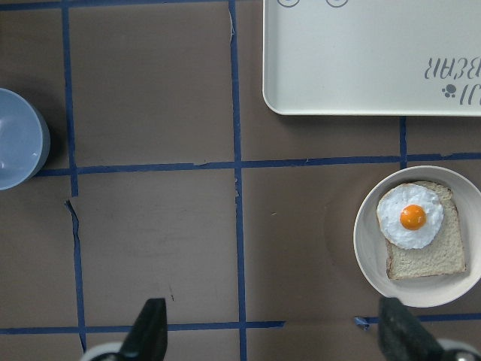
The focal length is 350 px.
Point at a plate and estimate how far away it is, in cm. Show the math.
Location: (431, 291)
Endpoints: (417, 166), (417, 306)
Apparent span = 306 - 166 = 140 px
Physical span ≈ 20.0 cm
Distance from the camera = focal length · physical span / apparent span = 350 · 20.0 / 140 = 50.0 cm
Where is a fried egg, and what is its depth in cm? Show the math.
Location: (409, 210)
Endpoints: (379, 201), (438, 230)
Apparent span = √((438 - 379)² + (230 - 201)²) = 66 px
Physical span ≈ 9.0 cm
Distance from the camera = focal length · physical span / apparent span = 350 · 9.0 / 66 = 47.7 cm
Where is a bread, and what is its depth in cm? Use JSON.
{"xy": [441, 257], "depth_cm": 49.4}
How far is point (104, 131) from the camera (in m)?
0.507
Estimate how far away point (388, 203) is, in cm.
48.5
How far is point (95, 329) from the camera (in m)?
0.522
